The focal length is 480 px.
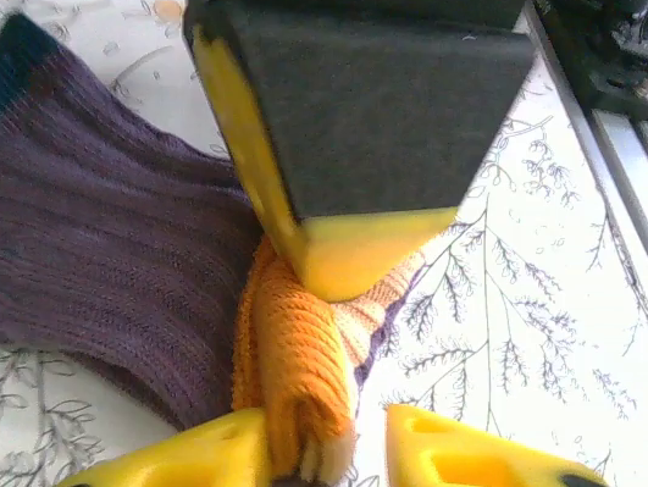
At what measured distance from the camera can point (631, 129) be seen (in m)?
0.249

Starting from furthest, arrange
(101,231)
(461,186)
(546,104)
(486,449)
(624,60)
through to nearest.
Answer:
(624,60) > (546,104) > (101,231) > (461,186) > (486,449)

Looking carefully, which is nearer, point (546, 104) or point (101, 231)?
point (101, 231)

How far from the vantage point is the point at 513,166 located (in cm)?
20.2

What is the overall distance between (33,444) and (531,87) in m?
0.252

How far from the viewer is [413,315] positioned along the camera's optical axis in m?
0.146

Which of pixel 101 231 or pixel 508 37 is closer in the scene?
pixel 508 37

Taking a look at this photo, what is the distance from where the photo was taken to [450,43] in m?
0.080

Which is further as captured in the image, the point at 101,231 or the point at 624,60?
the point at 624,60

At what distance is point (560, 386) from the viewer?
0.483ft

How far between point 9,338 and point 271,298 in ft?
0.202

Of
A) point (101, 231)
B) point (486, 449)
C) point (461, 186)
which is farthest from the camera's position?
point (101, 231)

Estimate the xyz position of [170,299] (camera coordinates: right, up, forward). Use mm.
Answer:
(-39, -14, 118)

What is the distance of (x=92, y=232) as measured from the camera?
12.2 cm

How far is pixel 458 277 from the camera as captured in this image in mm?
159

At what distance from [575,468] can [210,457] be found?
53mm

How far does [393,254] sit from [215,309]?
0.049 metres

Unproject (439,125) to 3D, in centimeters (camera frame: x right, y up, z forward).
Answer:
(2.1, 2.1, 8.6)

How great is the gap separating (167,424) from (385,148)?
0.079m

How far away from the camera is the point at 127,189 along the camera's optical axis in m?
0.130

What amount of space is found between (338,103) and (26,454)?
9.6cm

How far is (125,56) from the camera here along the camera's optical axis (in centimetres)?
17.1

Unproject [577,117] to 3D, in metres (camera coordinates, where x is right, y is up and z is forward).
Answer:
(0.127, 0.063, 0.240)
